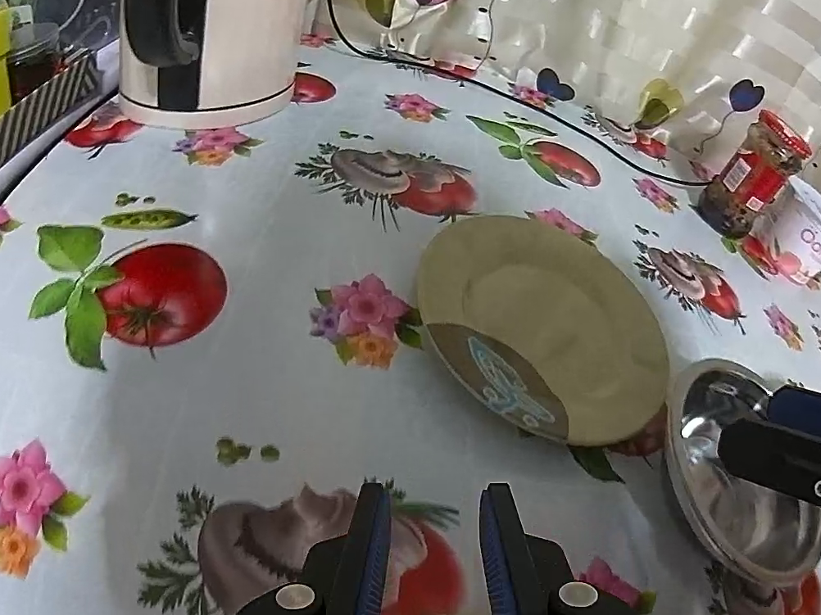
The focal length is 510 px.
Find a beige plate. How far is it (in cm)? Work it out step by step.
Location: (536, 323)
Endpoints: (439, 233), (645, 423)
Span in pixels = sqrt((645 - 439)^2 + (423 - 233)^2) = 280 px
Actual span ≈ 14.6 cm
Depth = focal length * actual span / span in pixels = 510 * 14.6 / 280 = 26.6 cm
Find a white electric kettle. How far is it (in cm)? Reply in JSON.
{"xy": [235, 71], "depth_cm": 27.6}
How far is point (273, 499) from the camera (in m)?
0.182
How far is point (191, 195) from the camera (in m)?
0.257
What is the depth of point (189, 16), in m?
0.225
